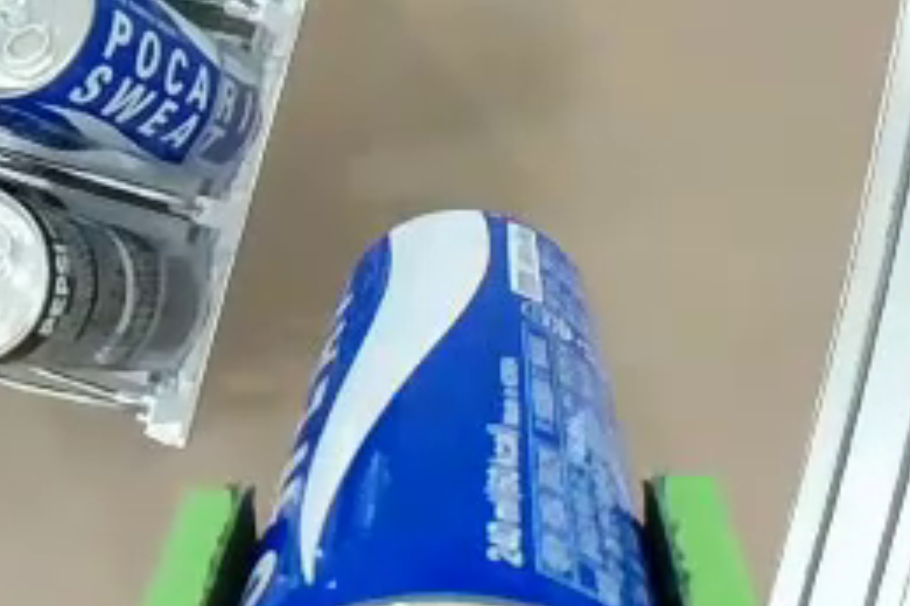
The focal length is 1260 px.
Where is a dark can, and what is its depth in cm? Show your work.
Position in the image: (8, 281)
Endpoints: (43, 367), (58, 203)
Size in the image = √((58 − 43)² + (367 − 203)²) = 165 px
Real size ≈ 5.0 cm
Depth = focal length × real size ÷ size in the image = 1260 × 5.0 ÷ 165 = 38.2 cm
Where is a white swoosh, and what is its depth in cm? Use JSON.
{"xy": [435, 271], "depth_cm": 18.2}
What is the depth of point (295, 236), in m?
0.46
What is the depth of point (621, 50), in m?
0.45
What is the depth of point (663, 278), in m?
0.43
